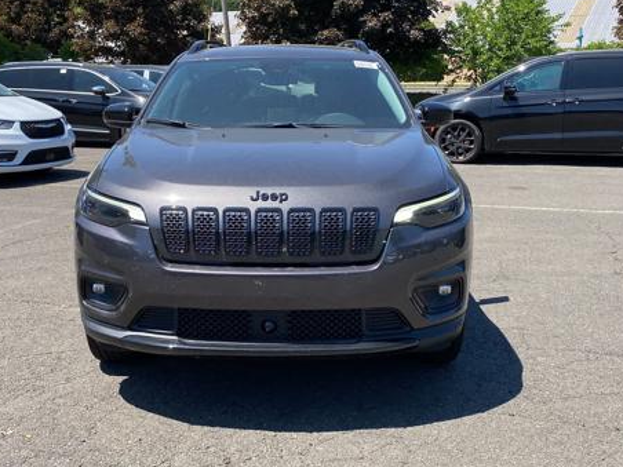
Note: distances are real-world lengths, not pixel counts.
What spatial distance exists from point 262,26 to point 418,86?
16963mm

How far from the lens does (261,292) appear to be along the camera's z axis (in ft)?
11.1

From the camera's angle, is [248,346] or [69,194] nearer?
[248,346]

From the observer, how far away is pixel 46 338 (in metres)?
4.68

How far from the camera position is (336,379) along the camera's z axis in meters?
4.11

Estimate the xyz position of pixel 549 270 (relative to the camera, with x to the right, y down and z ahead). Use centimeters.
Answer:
(190, 30, 644)

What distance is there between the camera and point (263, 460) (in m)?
3.29

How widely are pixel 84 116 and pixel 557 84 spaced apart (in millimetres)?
8513

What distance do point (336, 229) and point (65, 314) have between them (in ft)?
8.03

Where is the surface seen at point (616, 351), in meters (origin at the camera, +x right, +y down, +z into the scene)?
(1.75, 0.68, 4.62)

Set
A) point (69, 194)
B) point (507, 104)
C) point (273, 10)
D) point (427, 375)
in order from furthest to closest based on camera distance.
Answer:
1. point (273, 10)
2. point (507, 104)
3. point (69, 194)
4. point (427, 375)

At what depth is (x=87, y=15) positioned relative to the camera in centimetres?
3338

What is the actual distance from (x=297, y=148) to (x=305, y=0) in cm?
2366

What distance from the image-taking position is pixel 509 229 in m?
8.07

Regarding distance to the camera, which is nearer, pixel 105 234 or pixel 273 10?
pixel 105 234

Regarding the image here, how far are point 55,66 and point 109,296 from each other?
506 inches

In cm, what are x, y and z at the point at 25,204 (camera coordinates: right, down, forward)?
(-331, -33, 912)

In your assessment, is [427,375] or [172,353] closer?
[172,353]

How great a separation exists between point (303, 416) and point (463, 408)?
0.77 m

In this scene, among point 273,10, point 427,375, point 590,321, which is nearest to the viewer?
point 427,375

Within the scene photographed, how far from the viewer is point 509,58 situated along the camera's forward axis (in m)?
23.4

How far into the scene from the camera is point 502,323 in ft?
16.7

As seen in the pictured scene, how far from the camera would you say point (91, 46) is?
3308 cm
